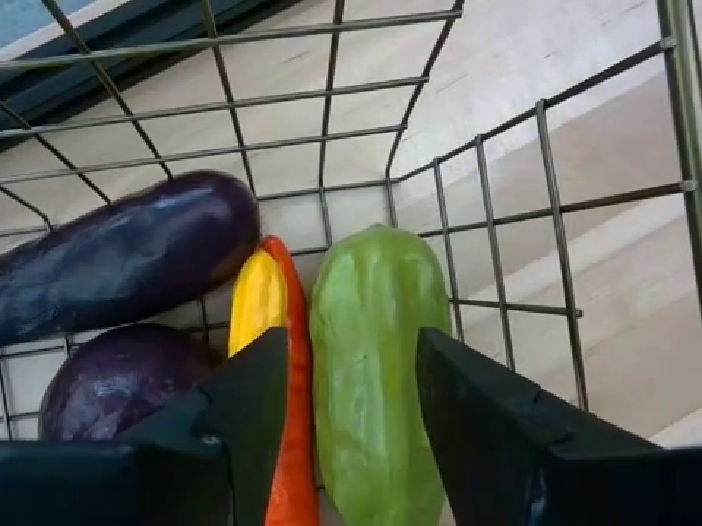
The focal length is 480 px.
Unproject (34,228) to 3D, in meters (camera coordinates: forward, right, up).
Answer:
(0.186, -0.132, 0.014)

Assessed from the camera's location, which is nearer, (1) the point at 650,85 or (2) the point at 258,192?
(2) the point at 258,192

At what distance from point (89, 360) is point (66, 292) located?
0.025 meters

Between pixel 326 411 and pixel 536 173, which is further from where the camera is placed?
pixel 536 173

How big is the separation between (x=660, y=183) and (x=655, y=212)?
13 millimetres

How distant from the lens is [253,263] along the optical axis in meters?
0.164

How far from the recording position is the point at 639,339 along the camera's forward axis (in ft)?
0.724

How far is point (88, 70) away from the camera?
17.6 centimetres

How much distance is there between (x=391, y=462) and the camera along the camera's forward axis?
0.152 metres

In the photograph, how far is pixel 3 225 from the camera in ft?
0.609

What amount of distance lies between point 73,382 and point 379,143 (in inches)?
5.90

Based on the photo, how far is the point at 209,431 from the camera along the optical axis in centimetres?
6.0

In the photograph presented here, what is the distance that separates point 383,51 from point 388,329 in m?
0.126

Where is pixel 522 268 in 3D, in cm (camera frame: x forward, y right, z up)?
(21.5, 7.5, -0.2)

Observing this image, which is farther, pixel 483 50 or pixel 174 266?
pixel 483 50

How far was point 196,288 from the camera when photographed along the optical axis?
6.46 inches

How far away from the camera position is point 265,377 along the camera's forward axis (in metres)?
0.082

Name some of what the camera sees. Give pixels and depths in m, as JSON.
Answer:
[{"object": "long purple eggplant", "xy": [59, 271], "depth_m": 0.152}, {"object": "light green vegetable", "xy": [373, 329], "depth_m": 0.156}]
